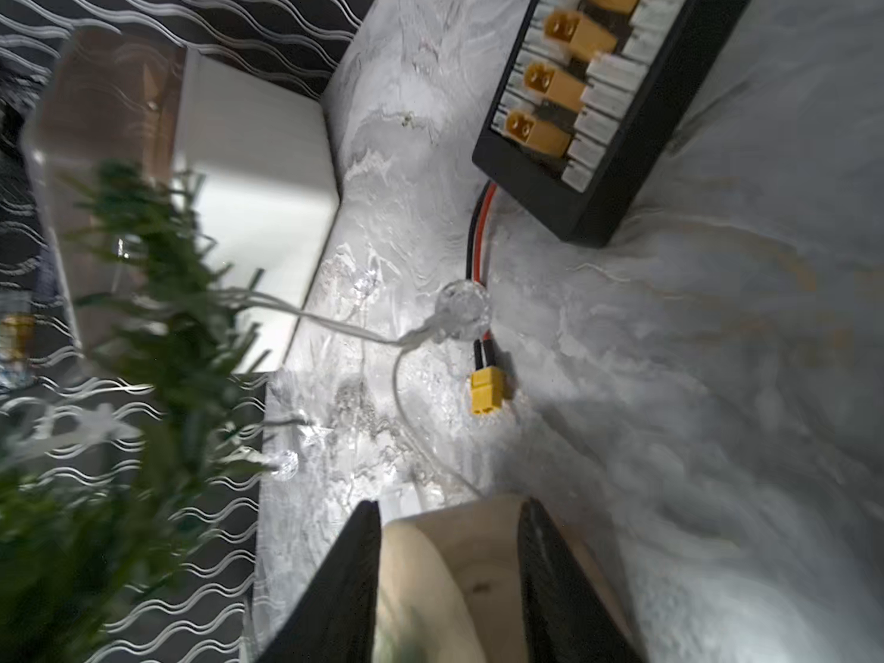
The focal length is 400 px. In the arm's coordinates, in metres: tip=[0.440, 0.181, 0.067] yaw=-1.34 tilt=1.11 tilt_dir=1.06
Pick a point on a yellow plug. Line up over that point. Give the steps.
Yellow plug: at (486, 391)
Where the gripper would land: (606, 492)
Gap right in the image ≈ -0.049 m
Gap up in the image ≈ 0.029 m
Image right, in the arm's axes = (cos(yaw), sin(yaw)) = (cos(-1.34), sin(-1.34)) = (0.229, -0.973)
Image up, in the arm's axes = (-sin(yaw), cos(yaw)) = (0.973, 0.229)
Move = gap right * image right + gap up * image up = -0.049 * (0.229, -0.973) + 0.029 * (0.973, 0.229) = (0.017, 0.054) m
Goal = tip + move = (0.440, 0.181) + (0.017, 0.054) = (0.457, 0.235) m
Distance to move = sqrt(0.017^2 + 0.054^2) = 0.057 m
Lined up already (within 0.02 m)? 0.057 >= 0.02, so no
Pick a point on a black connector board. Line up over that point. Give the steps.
Black connector board: at (612, 91)
Where the gripper would land: (606, 492)
Gap right in the image ≈ 0.024 m
Gap up in the image ≈ 0.108 m
Image right, in the arm's axes = (cos(yaw), sin(yaw)) = (cos(-1.34), sin(-1.34)) = (0.229, -0.973)
Image up, in the arm's axes = (-sin(yaw), cos(yaw)) = (0.973, 0.229)
Move = gap right * image right + gap up * image up = 0.024 * (0.229, -0.973) + 0.108 * (0.973, 0.229) = (0.111, 0.001) m
Goal = tip + move = (0.440, 0.181) + (0.111, 0.001) = (0.551, 0.182) m
Distance to move = sqrt(0.111^2 + 0.001^2) = 0.111 m
Lined up already (within 0.02 m)? 0.111 >= 0.02, so no
